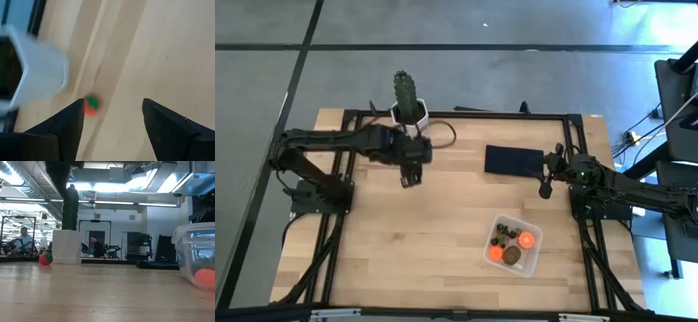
### Is the red strawberry located at (90, 105) on the gripper's right or left side?
left

### Along the line the hand is pointing, how far ahead of the fingertips does the red strawberry located at (90, 105) lie?
roughly 16.3 centimeters

